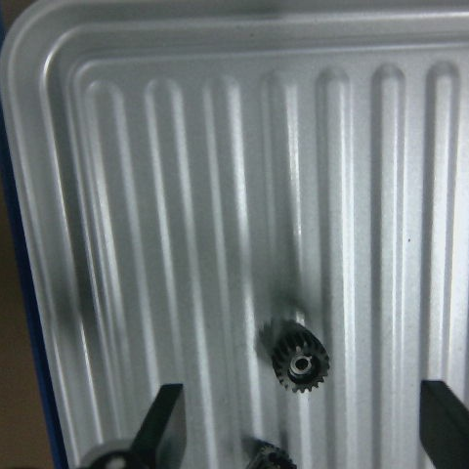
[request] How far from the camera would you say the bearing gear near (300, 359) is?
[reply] 7.0 inches
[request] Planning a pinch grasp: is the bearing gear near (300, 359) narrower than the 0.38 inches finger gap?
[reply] no
